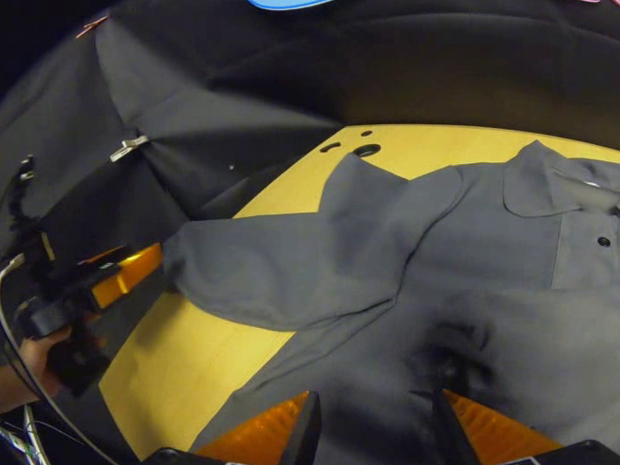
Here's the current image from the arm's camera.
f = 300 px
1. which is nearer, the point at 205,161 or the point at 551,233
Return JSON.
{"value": "point at 551,233"}
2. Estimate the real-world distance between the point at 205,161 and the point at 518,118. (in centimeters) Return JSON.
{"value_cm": 65.0}
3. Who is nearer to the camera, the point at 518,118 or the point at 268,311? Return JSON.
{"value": "point at 268,311"}
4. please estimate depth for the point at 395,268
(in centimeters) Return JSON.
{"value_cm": 22.7}
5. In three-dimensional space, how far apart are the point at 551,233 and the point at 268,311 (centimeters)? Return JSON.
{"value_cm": 28.7}
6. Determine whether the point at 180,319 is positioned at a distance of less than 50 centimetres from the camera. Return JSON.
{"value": true}
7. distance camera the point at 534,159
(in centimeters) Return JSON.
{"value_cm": 27.1}
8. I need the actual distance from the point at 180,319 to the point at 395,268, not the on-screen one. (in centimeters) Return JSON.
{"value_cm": 27.1}
